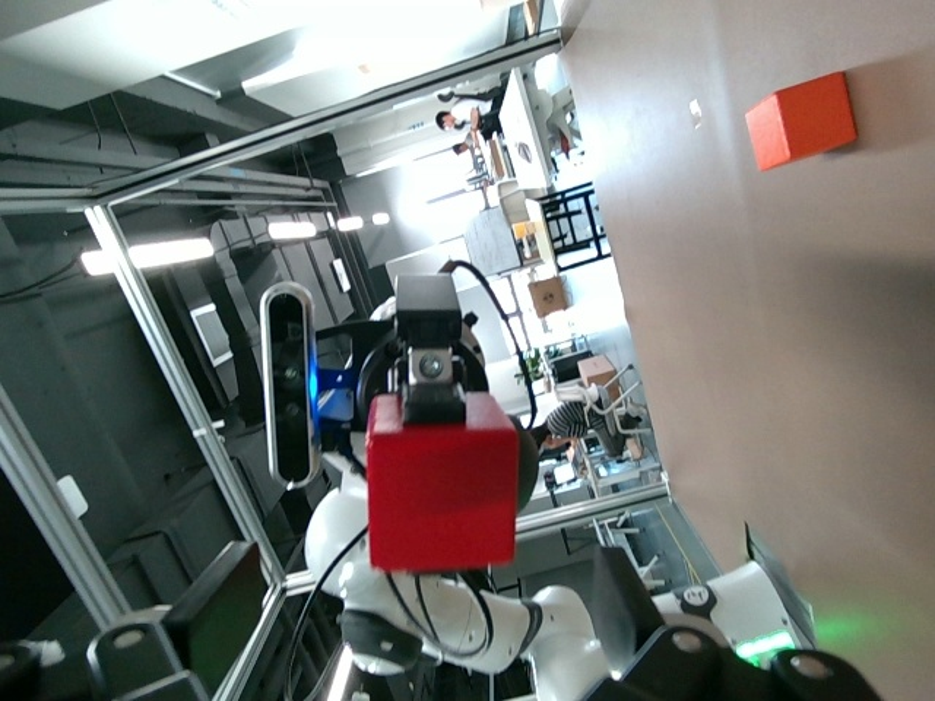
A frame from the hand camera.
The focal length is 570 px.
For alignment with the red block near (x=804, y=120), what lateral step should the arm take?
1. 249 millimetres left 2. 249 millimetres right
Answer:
2
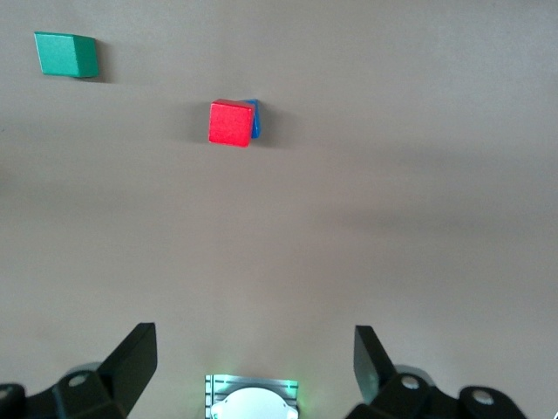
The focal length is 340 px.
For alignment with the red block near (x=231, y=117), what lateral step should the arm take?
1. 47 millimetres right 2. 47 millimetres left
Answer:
2
